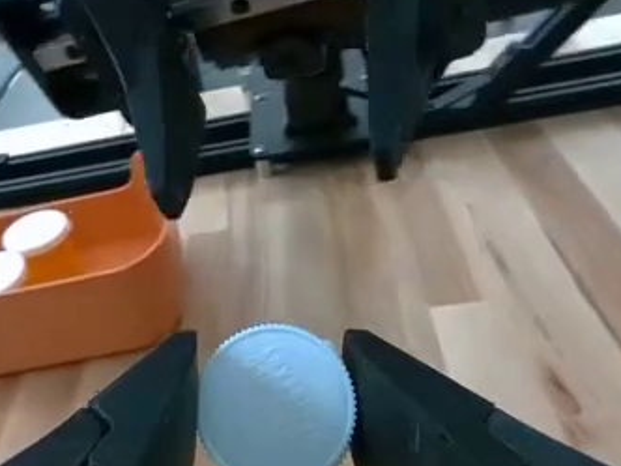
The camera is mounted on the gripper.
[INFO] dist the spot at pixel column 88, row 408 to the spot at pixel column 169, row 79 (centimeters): 12
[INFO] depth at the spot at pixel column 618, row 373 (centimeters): 33
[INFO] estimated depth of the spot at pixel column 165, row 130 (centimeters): 17
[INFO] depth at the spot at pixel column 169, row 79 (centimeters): 18
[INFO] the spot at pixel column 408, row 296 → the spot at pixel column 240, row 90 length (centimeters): 36
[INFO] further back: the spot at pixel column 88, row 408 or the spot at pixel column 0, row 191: spot at pixel column 0, row 191
